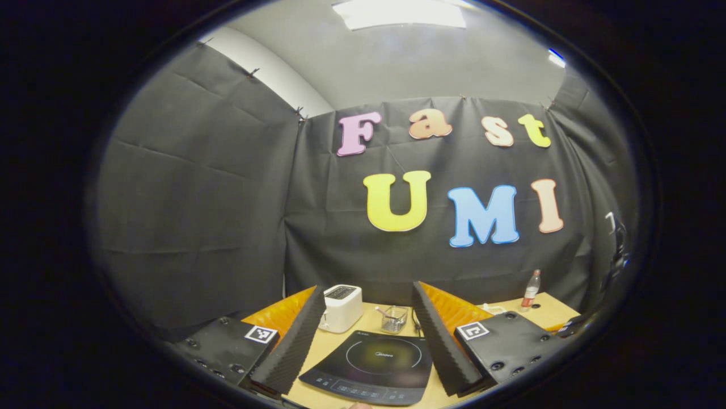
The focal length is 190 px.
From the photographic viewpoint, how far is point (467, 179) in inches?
31.97

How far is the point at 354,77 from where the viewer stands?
209.1cm

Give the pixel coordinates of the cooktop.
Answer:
(368,364)

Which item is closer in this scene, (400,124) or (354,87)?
(400,124)

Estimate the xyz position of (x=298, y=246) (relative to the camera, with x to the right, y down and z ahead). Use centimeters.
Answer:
(-38.9, 26.1, 102.1)

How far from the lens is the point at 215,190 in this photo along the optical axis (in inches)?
25.64

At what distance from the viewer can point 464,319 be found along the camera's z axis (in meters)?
0.076

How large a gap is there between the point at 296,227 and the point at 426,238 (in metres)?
0.739

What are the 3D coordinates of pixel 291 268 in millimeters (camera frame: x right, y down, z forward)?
(-443, 424, 1007)

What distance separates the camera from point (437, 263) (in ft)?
2.579

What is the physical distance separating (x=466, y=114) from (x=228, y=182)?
1.450 meters

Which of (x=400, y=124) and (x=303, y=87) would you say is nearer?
(x=400, y=124)

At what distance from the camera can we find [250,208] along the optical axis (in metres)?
0.845

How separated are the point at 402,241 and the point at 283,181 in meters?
0.843

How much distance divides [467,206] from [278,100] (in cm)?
155.5

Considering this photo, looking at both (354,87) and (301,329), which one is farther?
(354,87)

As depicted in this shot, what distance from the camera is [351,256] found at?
36.50 inches

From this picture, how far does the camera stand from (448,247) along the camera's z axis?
0.783 meters
